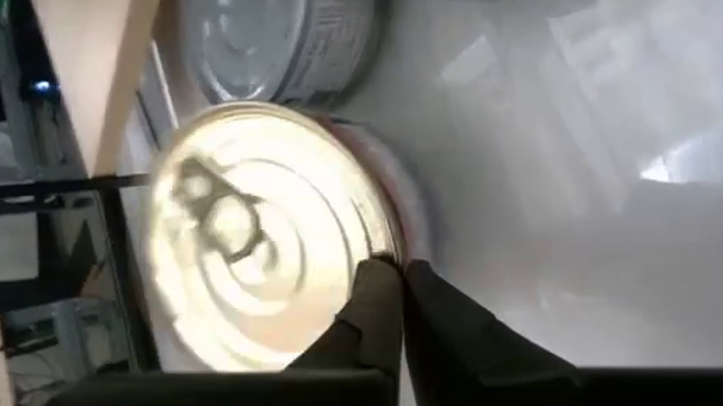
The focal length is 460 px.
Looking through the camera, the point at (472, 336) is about 6.8 cm away.
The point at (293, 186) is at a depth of 10.9 cm.
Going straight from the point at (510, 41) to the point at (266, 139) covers 6.3 cm.
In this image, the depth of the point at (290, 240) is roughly 11.2 cm.
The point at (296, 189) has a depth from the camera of 10.9 cm.
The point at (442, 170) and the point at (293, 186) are 4.3 cm apart.
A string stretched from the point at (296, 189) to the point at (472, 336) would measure 5.7 cm.
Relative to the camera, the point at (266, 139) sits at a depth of 11.0 cm.
